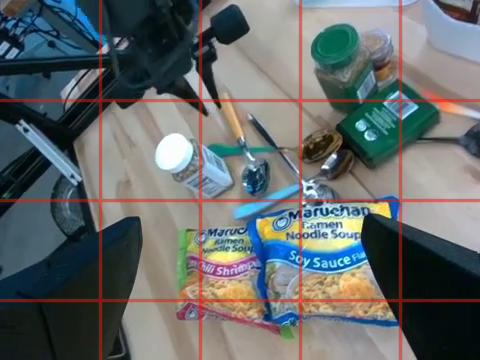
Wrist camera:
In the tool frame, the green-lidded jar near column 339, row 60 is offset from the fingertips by 8.8 cm right, 5.2 cm up and 21.7 cm forward.
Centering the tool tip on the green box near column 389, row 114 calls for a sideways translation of 15.0 cm right.
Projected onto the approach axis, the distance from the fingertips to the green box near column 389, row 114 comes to 23.4 cm.
